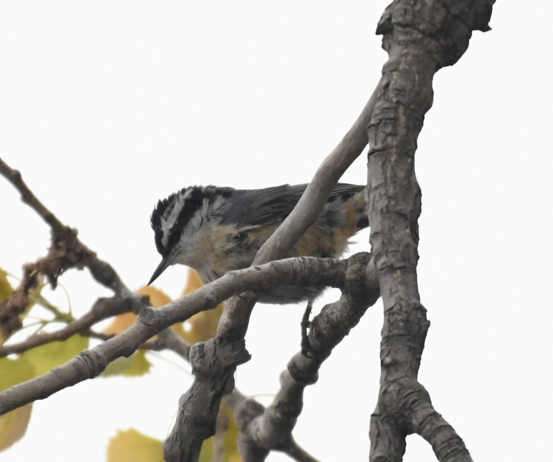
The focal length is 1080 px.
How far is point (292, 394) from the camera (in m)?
0.409
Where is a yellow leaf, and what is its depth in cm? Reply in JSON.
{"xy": [202, 318], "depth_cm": 41.1}
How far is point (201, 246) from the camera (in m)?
0.522
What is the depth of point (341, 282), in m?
0.362
